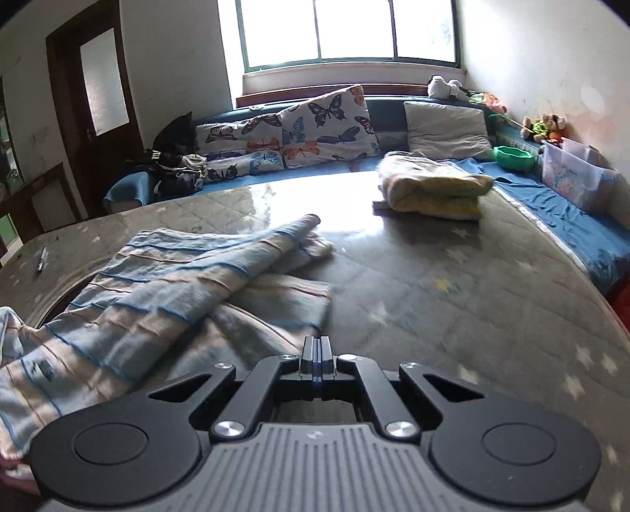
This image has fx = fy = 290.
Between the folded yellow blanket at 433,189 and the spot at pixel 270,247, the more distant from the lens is the folded yellow blanket at 433,189.
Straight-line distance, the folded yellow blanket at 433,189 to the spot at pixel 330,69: 247cm.
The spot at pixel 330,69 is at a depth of 215cm.
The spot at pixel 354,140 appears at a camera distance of 170cm.
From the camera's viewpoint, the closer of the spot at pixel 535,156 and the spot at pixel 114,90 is the spot at pixel 535,156.
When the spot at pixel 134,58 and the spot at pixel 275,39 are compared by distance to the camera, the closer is the spot at pixel 134,58.
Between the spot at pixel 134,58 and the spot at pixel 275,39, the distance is 130cm.
